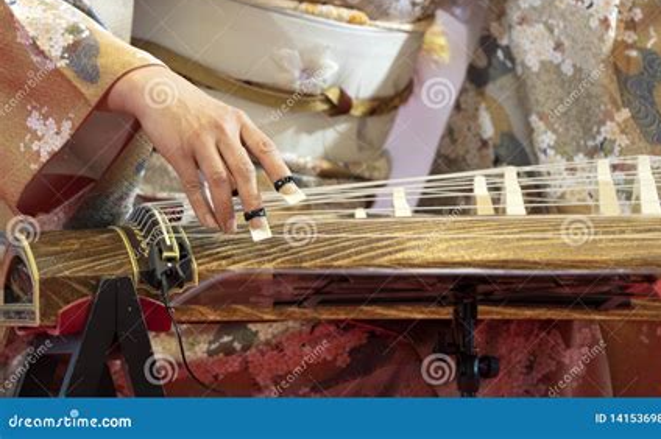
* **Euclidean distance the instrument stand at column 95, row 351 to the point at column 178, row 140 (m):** 0.22
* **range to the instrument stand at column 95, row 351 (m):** 1.87
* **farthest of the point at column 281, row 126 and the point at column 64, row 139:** point at column 281, row 126
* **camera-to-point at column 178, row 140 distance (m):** 1.98
